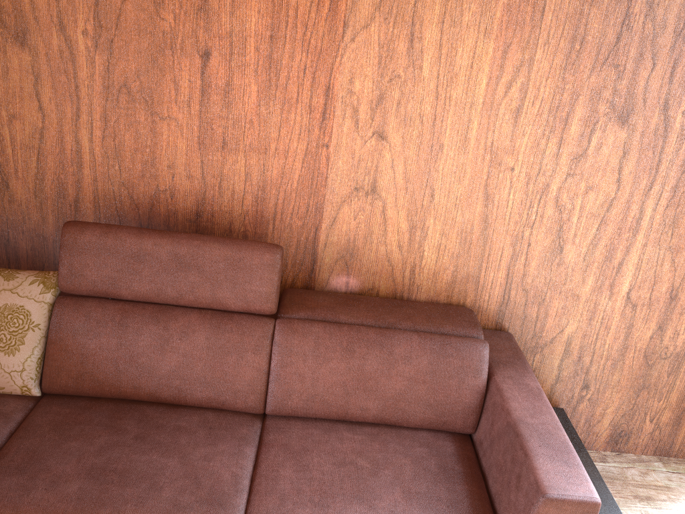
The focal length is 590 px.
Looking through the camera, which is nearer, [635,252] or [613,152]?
[613,152]

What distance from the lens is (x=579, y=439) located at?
2.00m

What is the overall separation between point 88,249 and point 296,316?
2.04ft

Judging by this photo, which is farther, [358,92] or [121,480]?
[358,92]

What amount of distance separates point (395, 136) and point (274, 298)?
0.60 m

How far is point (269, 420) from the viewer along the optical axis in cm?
170

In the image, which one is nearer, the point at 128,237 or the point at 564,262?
the point at 128,237

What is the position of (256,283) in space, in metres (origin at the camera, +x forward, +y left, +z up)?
(1.71, 0.28, -0.07)

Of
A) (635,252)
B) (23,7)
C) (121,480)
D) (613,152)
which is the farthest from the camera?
(635,252)

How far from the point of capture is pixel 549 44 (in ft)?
5.59

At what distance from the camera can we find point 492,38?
66.8 inches

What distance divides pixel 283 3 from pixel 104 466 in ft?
4.27

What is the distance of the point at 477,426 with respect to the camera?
68.9 inches

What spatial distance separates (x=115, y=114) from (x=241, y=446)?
3.38 ft

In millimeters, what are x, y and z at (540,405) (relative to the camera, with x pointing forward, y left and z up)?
(1643, -523, -403)

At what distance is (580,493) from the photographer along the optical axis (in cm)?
134

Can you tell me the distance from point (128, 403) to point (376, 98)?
44.6 inches

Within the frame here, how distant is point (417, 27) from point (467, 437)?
1.19 meters

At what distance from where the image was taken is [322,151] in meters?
1.81

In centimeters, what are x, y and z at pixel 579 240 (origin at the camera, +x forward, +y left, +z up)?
(193, -74, 6)

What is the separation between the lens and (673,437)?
2.24m

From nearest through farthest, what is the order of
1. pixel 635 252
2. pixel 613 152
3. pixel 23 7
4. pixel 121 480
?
pixel 121 480 < pixel 23 7 < pixel 613 152 < pixel 635 252

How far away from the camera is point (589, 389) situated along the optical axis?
7.06 ft
